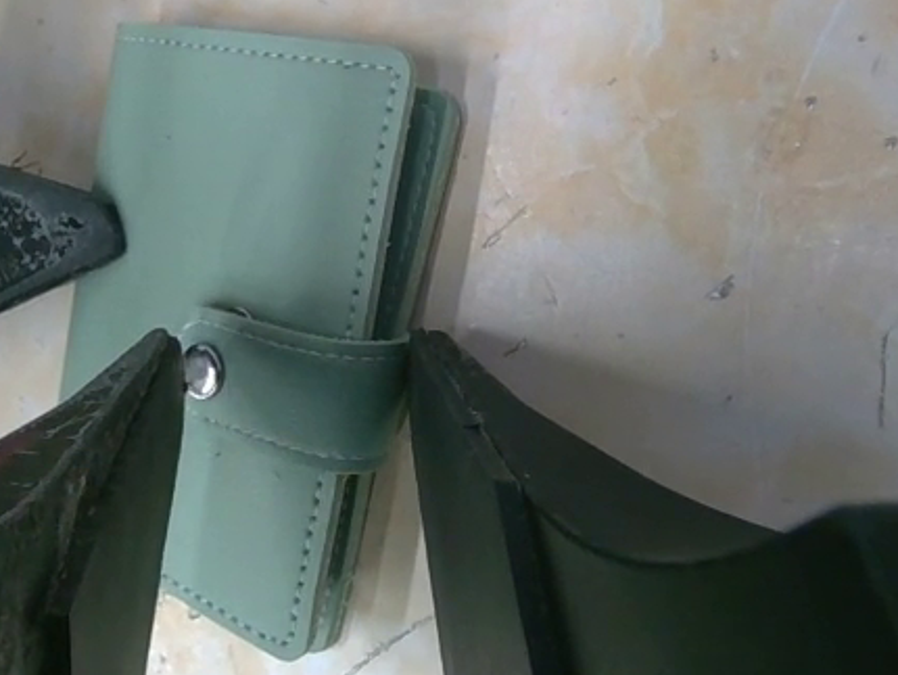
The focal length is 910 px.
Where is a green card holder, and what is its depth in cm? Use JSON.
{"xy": [276, 134], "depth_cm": 15.6}
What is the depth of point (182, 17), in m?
0.20
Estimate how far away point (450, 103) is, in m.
0.15
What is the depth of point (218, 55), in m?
0.17
